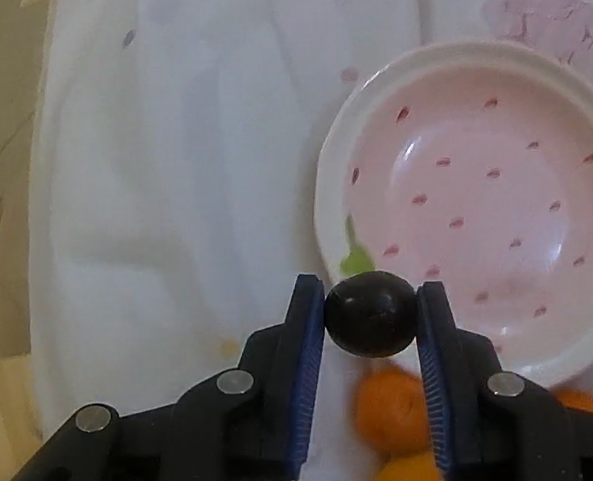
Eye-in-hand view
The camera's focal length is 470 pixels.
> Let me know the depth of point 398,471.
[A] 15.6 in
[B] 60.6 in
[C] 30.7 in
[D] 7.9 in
D
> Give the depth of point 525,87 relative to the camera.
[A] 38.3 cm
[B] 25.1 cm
B
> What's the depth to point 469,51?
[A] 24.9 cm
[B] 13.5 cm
A
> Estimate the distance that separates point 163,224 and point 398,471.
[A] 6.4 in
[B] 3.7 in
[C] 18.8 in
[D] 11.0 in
A
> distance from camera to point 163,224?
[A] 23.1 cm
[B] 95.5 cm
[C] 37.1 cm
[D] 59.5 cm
A
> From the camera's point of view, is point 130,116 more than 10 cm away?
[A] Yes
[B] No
A
